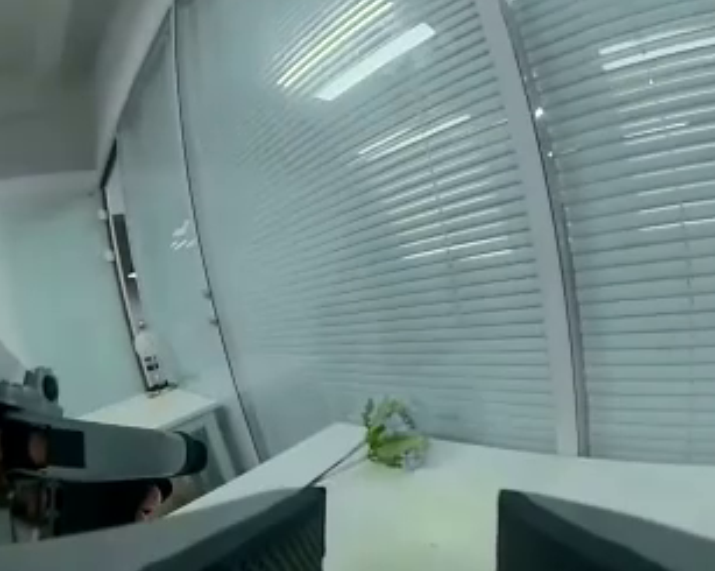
extra depth of the point at (185, 339) over the point at (264, 19) = 73.0 centimeters.
extra depth of the point at (352, 234) over the point at (597, 182) = 31.4 centimeters.
the point at (355, 96) depth = 63.7 centimeters.
